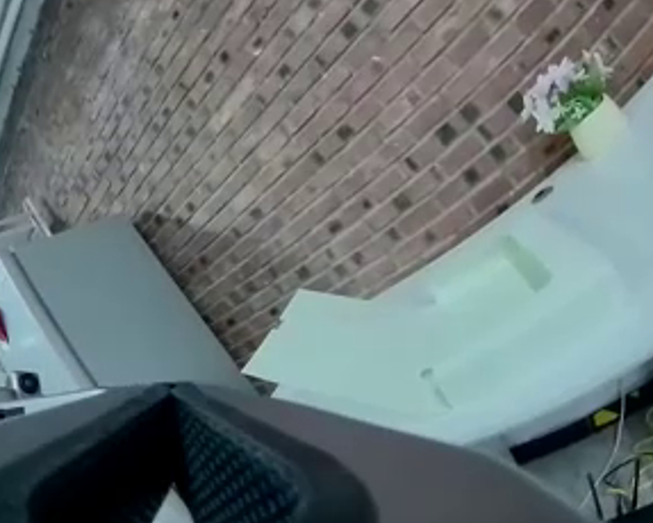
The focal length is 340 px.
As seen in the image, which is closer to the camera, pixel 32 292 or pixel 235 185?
pixel 32 292

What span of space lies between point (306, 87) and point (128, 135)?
2.266 ft

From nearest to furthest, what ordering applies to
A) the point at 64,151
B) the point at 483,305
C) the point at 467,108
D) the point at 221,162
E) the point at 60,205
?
the point at 483,305 → the point at 467,108 → the point at 221,162 → the point at 64,151 → the point at 60,205

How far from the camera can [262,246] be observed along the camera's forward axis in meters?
1.093

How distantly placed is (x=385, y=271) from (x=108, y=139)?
110.5 centimetres

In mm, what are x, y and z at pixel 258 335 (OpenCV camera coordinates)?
(-229, 265, 1223)

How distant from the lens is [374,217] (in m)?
0.974

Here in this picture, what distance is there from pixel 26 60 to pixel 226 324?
5.249ft

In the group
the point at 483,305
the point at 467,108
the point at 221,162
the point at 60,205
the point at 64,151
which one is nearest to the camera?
the point at 483,305

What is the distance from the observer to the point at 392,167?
915 millimetres

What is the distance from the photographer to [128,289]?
3.188 ft

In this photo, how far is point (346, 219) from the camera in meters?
0.994

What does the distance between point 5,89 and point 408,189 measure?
199.0cm

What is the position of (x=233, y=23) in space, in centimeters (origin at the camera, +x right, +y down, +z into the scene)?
(-21.5, -68.6, 84.1)

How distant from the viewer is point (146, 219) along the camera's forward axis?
1176 mm

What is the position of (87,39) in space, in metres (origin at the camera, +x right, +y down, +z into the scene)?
(-0.853, -0.882, 0.939)

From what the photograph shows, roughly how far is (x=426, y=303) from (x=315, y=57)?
0.650m

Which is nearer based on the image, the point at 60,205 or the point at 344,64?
the point at 344,64

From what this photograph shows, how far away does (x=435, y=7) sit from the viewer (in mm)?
744

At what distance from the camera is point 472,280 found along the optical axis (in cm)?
70.4

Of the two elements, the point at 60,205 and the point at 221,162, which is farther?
the point at 60,205

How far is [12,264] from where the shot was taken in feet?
2.161

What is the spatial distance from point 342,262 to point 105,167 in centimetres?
98.2
